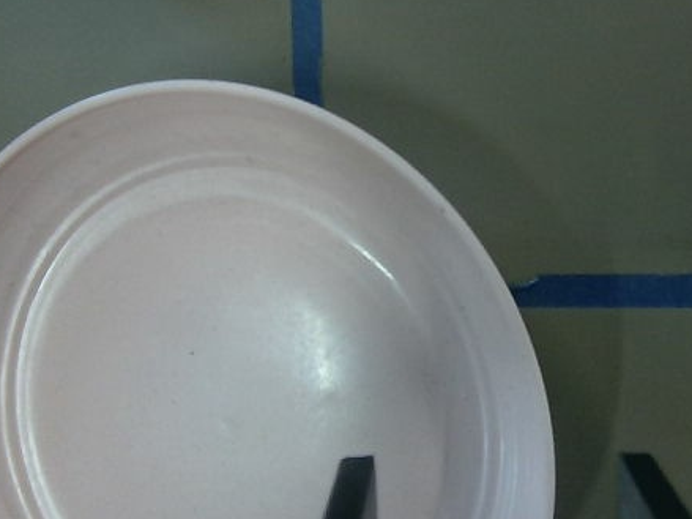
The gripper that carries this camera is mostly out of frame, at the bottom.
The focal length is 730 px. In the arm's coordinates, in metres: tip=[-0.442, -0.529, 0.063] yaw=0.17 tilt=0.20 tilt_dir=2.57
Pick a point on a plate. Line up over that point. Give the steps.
Plate: pixel (204, 297)
Going straight down, the gripper lands at: (509, 432)
Error right in the image: about -0.099 m
Error up in the image: about 0.039 m
Image right, in the arm's axes = (cos(yaw), sin(yaw)) = (cos(0.17), sin(0.17)) = (0.986, 0.169)
Image up, in the arm's axes = (-sin(yaw), cos(yaw)) = (-0.169, 0.986)
Move = error right * image right + error up * image up = -0.099 * (0.986, 0.169) + 0.039 * (-0.169, 0.986) = (-0.104, 0.022) m
Goal = tip + move = (-0.442, -0.529) + (-0.104, 0.022) = (-0.546, -0.507) m
Length of the move = sqrt((-0.104)^2 + 0.022^2) = 0.106 m
Lined up already (within 0.02 m)? 0.106 >= 0.02, so no
